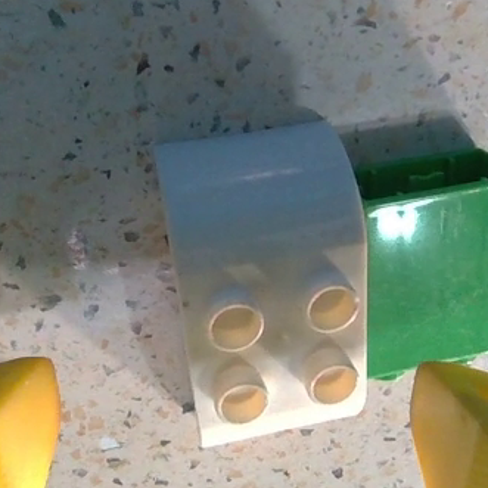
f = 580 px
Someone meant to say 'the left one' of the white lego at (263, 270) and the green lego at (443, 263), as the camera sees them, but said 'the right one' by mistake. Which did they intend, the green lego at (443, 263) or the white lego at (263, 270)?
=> the white lego
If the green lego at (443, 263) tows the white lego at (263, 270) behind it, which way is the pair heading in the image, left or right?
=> right
